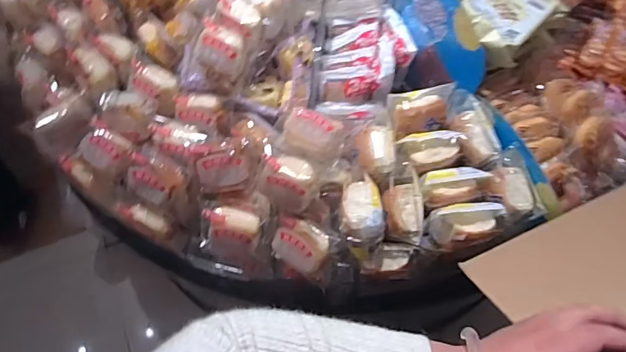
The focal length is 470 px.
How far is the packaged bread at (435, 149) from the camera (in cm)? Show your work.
Opposite edges: (400, 153), (465, 138)
Real size ≈ 10.5 cm
Apparent size = √((465 − 400)² + (153 − 138)²) = 67 px
Distance from the camera = focal length × real size ÷ apparent size = 470 × 10.5 ÷ 67 = 73.7 cm
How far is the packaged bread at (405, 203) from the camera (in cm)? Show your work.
Opposite edges: (402, 162), (414, 245)
Real size ≈ 12.5 cm
Apparent size = √((414 − 402)² + (245 − 162)²) = 84 px
Distance from the camera = focal length × real size ÷ apparent size = 470 × 12.5 ÷ 84 = 69.9 cm
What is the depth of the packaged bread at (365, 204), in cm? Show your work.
Opposite edges: (365, 174), (363, 241)
Real size ≈ 10.1 cm
Apparent size = √((365 − 363)² + (241 − 174)²) = 67 px
Distance from the camera = focal length × real size ÷ apparent size = 470 × 10.1 ÷ 67 = 70.9 cm
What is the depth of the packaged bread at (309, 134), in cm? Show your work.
Opposite edges: (284, 122), (340, 147)
Real size ≈ 9.5 cm
Apparent size = √((340 − 284)² + (147 − 122)²) = 61 px
Distance from the camera = focal length × real size ÷ apparent size = 470 × 9.5 ÷ 61 = 73.2 cm
